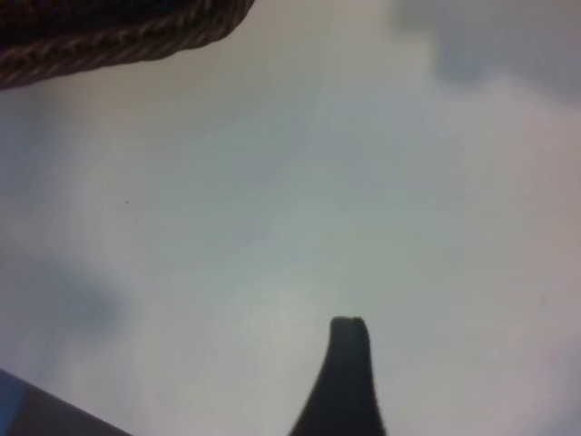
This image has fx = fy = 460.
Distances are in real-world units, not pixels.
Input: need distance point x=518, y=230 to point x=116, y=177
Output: distance from point x=518, y=230 to point x=116, y=177 is roughly 262 millimeters
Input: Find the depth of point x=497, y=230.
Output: The z-distance from the camera to point x=497, y=230 is 291 millimeters.
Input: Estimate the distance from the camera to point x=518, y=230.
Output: From the viewpoint of this photo, point x=518, y=230 is 290 millimeters away.
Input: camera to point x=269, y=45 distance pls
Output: The camera depth at point x=269, y=45 is 296 millimeters.
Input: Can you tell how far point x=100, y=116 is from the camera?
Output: The z-distance from the camera to point x=100, y=116 is 313 millimeters.
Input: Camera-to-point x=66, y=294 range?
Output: The range from the camera to point x=66, y=294 is 323 millimeters.
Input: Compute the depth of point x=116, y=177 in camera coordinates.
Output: In camera coordinates, point x=116, y=177 has a depth of 316 millimeters.
